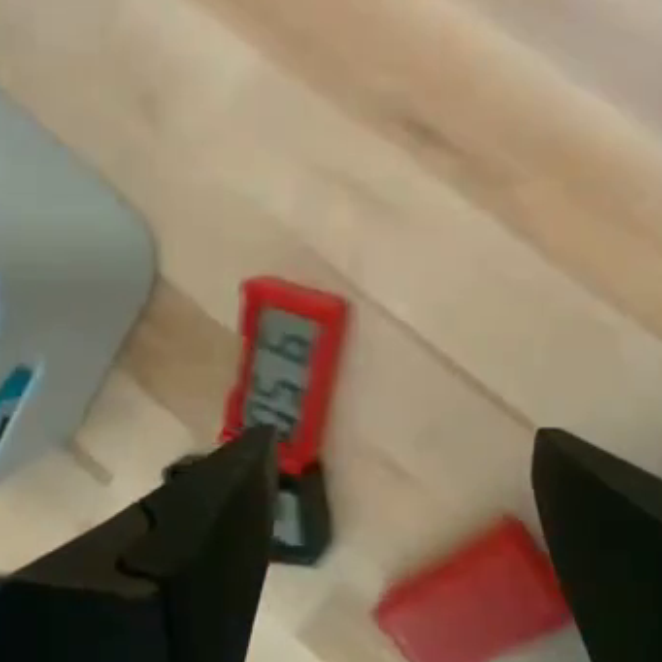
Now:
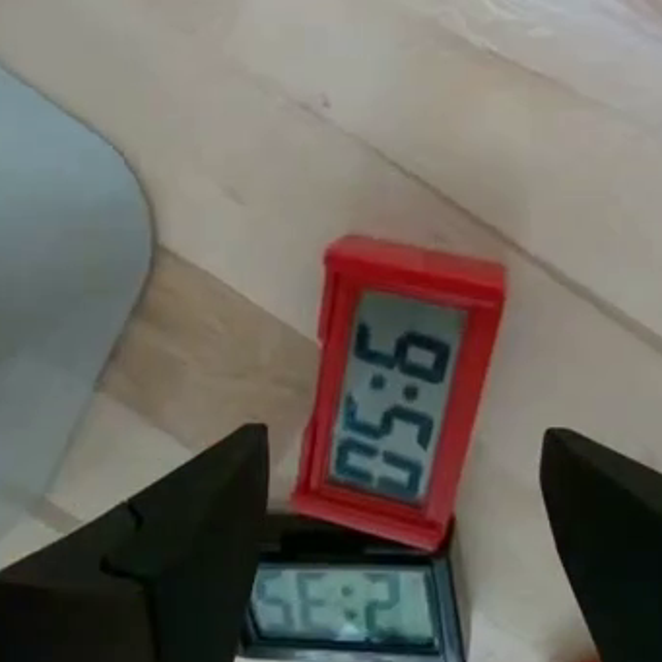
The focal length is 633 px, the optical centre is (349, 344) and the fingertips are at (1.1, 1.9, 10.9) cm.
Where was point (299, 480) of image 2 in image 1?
[224, 426]
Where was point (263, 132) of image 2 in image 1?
[224, 213]
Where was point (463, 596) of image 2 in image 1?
[325, 518]
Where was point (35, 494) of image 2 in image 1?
[67, 434]
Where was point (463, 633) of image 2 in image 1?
[321, 541]
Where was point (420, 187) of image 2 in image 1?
[309, 252]
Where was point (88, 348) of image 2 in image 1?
[109, 332]
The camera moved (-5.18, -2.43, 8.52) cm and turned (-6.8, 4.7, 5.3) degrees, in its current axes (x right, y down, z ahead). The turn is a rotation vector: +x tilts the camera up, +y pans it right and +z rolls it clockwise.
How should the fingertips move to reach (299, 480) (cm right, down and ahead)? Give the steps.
Same point in image 1: (224, 426)
Lens distortion: small
Without the rotation = (224, 426) rotated by (6.8, -4.7, -5.3) degrees = (175, 365)
Disparity in x = 175 - 299 = -124 px
Pixels from centre = 175 - 349 = -174 px
Depth = (focal length * move right - pixels from centre * move ahead) / disparity = (633 * (-5.18) - (-174) * 8.52) / (-124) = (-3278.94 - (-1482.48)) / (-124) = -1796.46 / (-124) = 14.5 cm
Right of the camera = (x - centre x) * depth / focal length = (299 - 349) * 14.5 / 633 = -1.1 cm
Down from the camera = (y - centre y) * depth / focal length = (480 - 344) * 14.5 / 633 = 3.1 cm
From the fingertips = (right, down, depth) - fingertips = (-1.1, 3.1, 14.5) - (1.1, 1.9, 10.9) = (-2.2, 1.2, 3.6) cm
Would closing now pinch that exact spot? no
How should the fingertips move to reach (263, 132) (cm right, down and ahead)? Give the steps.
Same point in image 1: (224, 213)
Lens distortion: small
Without the rotation = (224, 213) rotated by (6.8, -4.7, -5.3) degrees = (148, 144)
Disparity in x = 148 - 263 = -115 px
Pixels from centre = 148 - 349 = -201 px
Depth = (focal length * move right - pixels from centre * move ahead) / disparity = (633 * (-5.18) - (-201) * 8.52) / (-115) = (-3278.94 - (-1712.52)) / (-115) = -1566.42 / (-115) = 13.6 cm
Right of the camera = (x - centre x) * depth / focal length = (263 - 349) * 13.6 / 633 = -1.8 cm
Down from the camera = (y - centre y) * depth / focal length = (132 - 344) * 13.6 / 633 = -4.6 cm
From the fingertips = (right, down, depth) - fingertips = (-1.8, -4.6, 13.6) - (1.1, 1.9, 10.9) = (-2.9, -6.5, 2.7) cm
Would closing now pinch that exact spot? no
